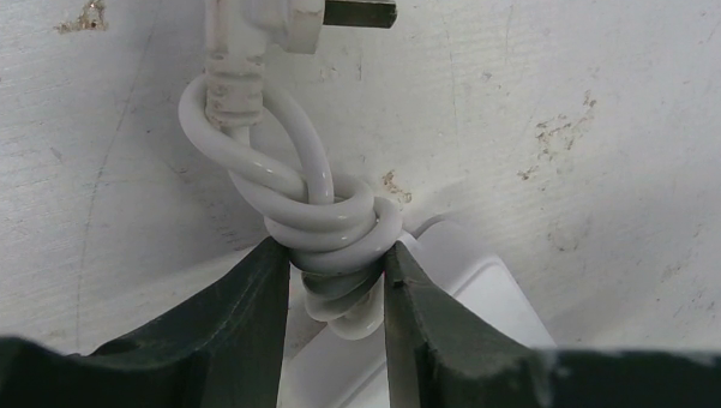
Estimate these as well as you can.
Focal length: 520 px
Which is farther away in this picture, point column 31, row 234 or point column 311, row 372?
point column 31, row 234

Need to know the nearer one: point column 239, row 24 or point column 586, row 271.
point column 239, row 24

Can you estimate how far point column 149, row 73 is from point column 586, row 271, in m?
0.198 m

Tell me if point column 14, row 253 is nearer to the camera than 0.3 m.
yes

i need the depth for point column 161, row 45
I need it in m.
0.120 m

